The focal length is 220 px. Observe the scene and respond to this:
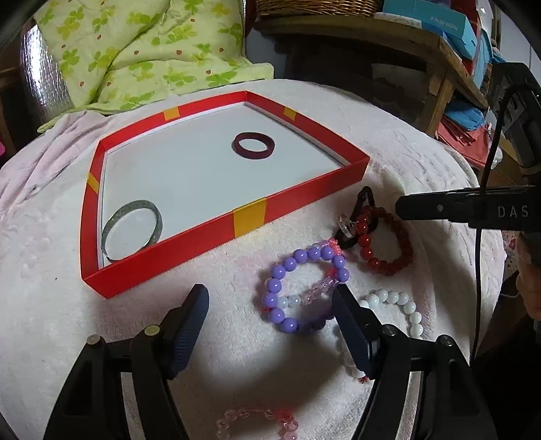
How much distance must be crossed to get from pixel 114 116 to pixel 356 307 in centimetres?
61.6

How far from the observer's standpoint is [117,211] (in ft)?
0.535

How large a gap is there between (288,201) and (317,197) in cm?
3.4

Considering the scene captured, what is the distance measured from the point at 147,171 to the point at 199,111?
0.533ft

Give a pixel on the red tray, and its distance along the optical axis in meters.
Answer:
(185,244), 0.129 meters

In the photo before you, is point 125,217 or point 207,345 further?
point 125,217

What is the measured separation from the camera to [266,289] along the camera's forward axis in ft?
0.410

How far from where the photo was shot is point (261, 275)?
5.51 inches

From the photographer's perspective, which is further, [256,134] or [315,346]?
[256,134]

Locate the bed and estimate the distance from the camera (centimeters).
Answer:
(392,138), 31.2 centimeters

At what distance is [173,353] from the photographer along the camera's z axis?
6.1 centimetres

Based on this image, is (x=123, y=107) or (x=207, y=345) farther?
(x=123, y=107)

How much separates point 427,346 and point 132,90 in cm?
80.7

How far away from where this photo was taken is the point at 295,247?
0.507 ft

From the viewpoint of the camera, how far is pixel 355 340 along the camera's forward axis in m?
0.074

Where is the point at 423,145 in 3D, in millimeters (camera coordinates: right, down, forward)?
(292, -147, 319)

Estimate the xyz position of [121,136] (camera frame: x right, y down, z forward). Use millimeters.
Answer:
(-229, -133, 257)

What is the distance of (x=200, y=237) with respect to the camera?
0.437 feet

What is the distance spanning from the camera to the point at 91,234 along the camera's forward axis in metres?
0.136
